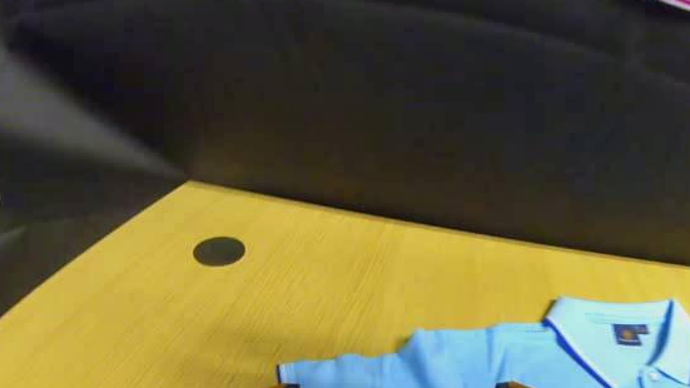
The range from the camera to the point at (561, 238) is 0.40 m.
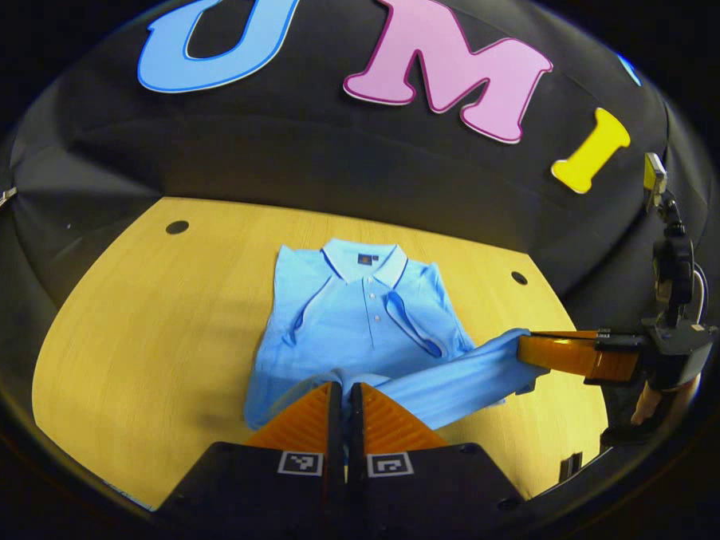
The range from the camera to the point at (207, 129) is 0.34 m.
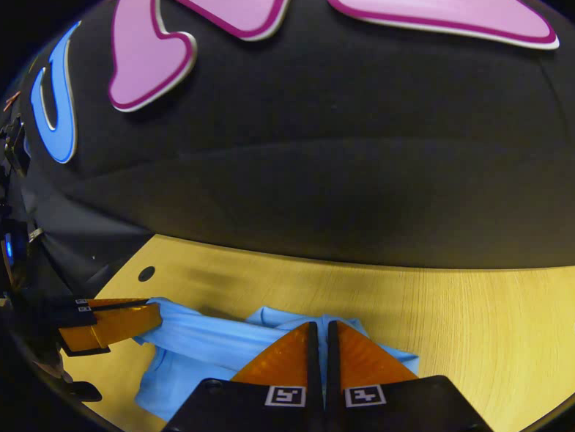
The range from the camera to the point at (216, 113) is 0.17 m.
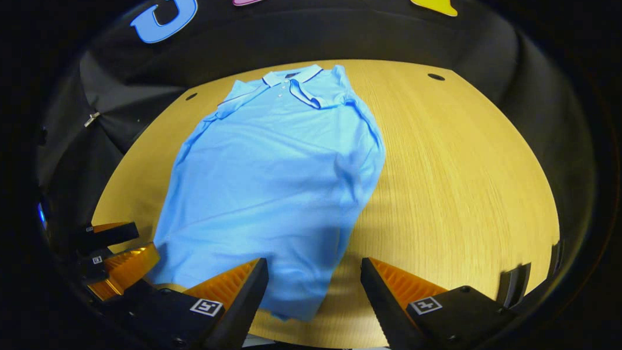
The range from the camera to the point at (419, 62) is 0.48 m.
